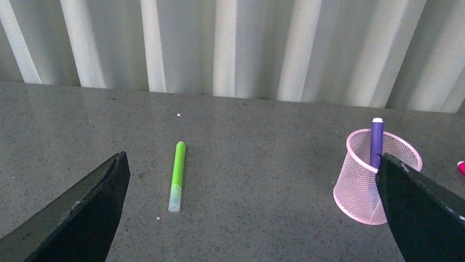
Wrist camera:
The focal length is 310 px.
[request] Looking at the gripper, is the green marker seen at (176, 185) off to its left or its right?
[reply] left
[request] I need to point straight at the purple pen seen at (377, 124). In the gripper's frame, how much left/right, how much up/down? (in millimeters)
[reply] right 200, down 162
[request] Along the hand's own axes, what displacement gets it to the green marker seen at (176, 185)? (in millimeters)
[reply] left 72, down 252, forward 241
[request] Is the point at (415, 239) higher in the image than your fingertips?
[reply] no
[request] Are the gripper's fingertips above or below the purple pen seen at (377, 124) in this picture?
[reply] below
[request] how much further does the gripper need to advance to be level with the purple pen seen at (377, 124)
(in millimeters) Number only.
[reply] 262
